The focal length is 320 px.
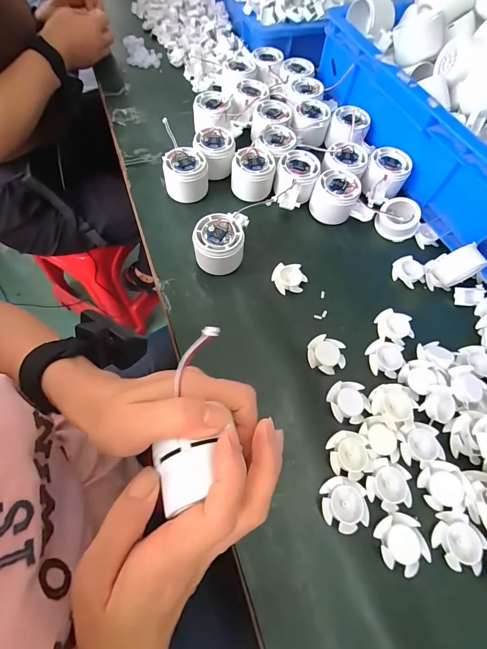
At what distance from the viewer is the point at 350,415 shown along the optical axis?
0.335 meters

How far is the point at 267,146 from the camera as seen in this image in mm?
421

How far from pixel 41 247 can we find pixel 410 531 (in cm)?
75.7

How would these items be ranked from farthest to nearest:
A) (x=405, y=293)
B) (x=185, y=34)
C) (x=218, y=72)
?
(x=185, y=34)
(x=218, y=72)
(x=405, y=293)

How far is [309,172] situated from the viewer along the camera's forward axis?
0.407 metres

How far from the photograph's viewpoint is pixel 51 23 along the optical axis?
490mm

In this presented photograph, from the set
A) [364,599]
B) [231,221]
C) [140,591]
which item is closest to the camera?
[140,591]

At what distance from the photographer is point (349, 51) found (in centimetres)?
44.7

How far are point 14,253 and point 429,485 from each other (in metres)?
1.368

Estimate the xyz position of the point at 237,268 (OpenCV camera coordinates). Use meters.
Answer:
(-0.008, -0.072, 0.387)

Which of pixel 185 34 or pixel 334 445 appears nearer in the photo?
pixel 334 445

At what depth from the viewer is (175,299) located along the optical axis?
0.378 meters

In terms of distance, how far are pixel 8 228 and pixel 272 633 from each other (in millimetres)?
705

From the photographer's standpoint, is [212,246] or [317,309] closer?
[212,246]

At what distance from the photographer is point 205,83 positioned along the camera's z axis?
20.42 inches

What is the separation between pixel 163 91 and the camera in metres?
0.516

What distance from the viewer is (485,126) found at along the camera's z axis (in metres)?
0.400

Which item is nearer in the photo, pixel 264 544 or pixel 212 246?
pixel 264 544

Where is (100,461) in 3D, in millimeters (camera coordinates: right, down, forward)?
(-170, 156, 397)

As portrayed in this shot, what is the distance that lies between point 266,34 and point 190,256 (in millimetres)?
435

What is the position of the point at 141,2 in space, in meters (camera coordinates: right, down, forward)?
(-0.216, -0.680, 0.592)

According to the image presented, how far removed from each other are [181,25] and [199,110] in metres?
0.313

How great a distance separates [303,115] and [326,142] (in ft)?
0.177
